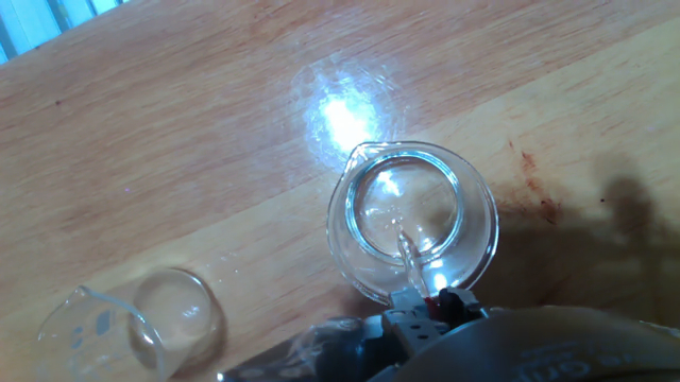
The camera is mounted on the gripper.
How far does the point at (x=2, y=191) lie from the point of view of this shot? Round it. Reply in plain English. About 35 centimeters from the camera.
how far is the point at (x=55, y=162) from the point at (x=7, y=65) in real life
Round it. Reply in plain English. They're about 8 centimeters apart.
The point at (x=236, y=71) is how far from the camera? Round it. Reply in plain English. 33 centimeters.
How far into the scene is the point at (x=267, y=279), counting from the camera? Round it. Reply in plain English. About 34 centimeters from the camera.
